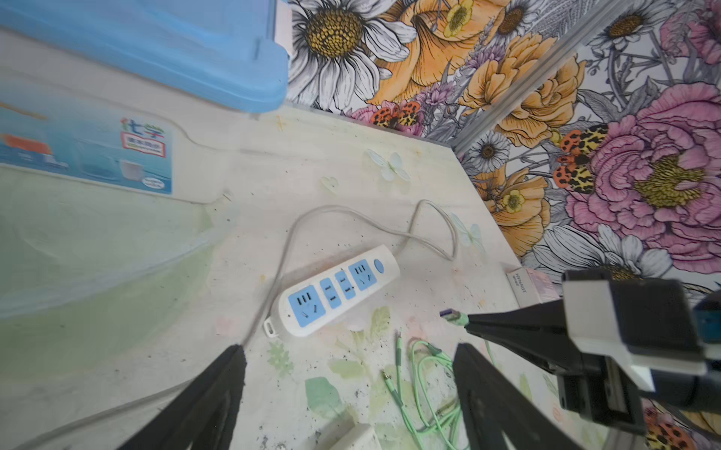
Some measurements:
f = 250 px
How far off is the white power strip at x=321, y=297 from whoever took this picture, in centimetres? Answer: 28.7 centimetres
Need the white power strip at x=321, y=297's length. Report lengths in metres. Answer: 0.196 metres
